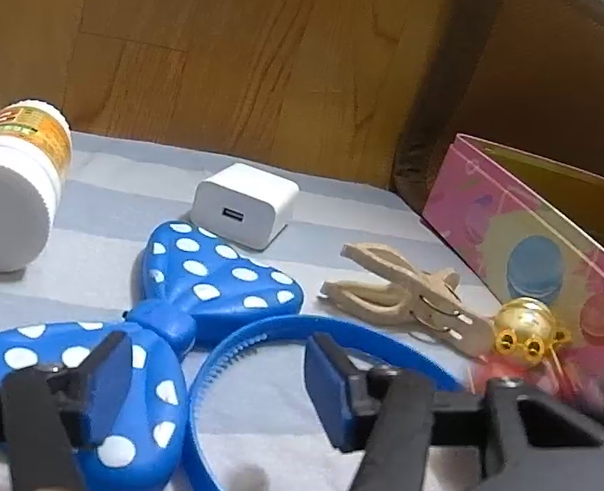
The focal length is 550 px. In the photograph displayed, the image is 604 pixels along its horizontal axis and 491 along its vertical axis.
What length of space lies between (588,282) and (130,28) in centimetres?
35.2

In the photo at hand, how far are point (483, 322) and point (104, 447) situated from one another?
7.76 inches

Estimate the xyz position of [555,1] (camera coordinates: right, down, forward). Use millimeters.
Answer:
(256, -228, 456)

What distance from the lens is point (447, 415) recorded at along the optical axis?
98 mm

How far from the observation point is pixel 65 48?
36.2cm

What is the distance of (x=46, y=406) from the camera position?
81mm

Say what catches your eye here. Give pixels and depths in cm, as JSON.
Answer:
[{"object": "blue polka-dot bow headband", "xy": [200, 311], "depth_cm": 20.7}, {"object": "gold trinket", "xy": [528, 333], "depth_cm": 26.0}, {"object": "white charger", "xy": [246, 204], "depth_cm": 29.2}, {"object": "wooden clip", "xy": [406, 299], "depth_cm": 27.0}, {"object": "white bottle", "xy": [5, 204], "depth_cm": 18.8}, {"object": "pink tin", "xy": [598, 281], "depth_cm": 26.3}]

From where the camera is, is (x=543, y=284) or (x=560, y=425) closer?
(x=560, y=425)

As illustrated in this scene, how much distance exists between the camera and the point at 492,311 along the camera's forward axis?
322 millimetres

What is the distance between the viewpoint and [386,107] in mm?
484

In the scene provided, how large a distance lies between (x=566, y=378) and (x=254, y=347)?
175 mm

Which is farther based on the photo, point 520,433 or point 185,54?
point 185,54

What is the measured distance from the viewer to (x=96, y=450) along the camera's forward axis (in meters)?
0.126

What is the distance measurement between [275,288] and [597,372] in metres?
0.177

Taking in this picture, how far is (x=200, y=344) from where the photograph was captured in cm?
20.9

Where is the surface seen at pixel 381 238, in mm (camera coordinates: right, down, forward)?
(55, -5, 374)

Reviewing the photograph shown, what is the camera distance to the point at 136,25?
37.2cm

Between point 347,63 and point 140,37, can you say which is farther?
point 347,63
